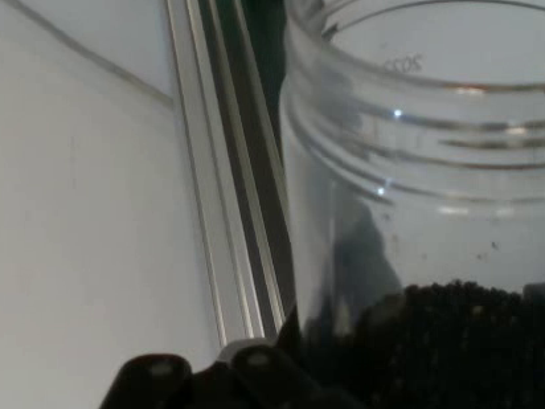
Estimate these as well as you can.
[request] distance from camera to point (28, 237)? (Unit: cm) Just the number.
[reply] 56.3
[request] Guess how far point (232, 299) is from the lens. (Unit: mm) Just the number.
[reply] 530
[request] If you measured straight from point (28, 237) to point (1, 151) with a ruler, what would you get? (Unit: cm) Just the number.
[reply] 7.5
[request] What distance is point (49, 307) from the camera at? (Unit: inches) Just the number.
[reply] 21.2
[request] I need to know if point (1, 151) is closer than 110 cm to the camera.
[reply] yep
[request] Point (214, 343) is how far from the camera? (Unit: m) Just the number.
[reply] 0.551
